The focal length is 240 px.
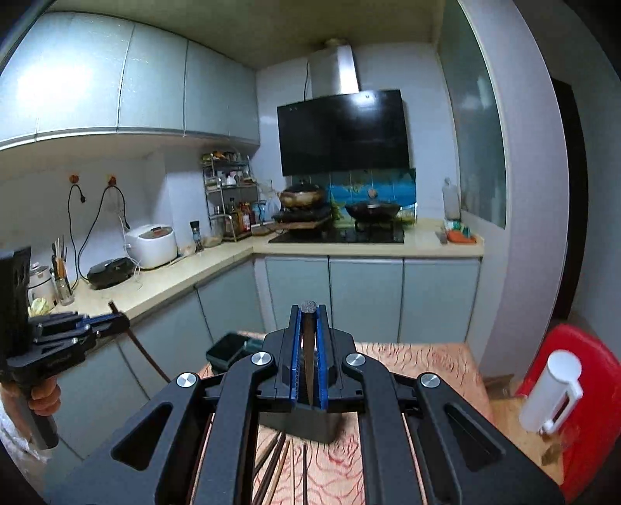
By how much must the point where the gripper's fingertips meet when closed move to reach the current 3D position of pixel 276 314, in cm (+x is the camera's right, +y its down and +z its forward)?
(-18.9, 31.4, 126.0)

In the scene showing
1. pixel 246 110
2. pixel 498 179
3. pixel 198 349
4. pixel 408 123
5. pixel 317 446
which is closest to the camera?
pixel 317 446

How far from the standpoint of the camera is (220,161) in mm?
1404

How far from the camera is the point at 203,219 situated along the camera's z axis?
143.8 cm

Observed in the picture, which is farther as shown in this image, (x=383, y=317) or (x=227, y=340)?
(x=383, y=317)

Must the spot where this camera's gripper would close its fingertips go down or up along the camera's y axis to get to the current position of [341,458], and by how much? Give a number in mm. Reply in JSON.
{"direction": "down", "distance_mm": 288}

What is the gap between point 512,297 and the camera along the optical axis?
0.63 metres

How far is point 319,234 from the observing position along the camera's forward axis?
1.36m

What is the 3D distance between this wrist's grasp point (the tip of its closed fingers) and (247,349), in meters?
0.27

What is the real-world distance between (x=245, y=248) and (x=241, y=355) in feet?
3.24

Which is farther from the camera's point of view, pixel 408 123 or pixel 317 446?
pixel 408 123

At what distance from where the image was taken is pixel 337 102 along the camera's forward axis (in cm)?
129.1

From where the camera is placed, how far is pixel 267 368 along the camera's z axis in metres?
0.07

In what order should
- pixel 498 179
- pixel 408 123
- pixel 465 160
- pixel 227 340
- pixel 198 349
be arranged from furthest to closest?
pixel 408 123
pixel 465 160
pixel 198 349
pixel 498 179
pixel 227 340

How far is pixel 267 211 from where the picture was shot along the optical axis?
5.566 ft

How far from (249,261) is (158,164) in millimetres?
814

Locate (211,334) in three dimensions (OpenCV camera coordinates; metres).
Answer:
(-0.450, 0.367, 1.004)

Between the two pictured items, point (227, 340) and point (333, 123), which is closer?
point (227, 340)

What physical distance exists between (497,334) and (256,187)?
1.78m

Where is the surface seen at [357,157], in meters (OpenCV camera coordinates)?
(0.302, -0.600, 1.375)

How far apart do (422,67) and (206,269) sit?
5.953 feet

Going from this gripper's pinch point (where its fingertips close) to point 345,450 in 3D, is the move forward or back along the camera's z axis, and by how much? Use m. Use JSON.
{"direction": "forward", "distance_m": 0.163}

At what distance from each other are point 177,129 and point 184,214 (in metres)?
0.51

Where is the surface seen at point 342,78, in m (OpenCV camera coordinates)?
(0.223, -1.166, 1.258)

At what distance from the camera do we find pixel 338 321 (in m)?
1.25

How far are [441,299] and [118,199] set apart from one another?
1.85m

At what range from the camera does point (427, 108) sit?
47.42 inches
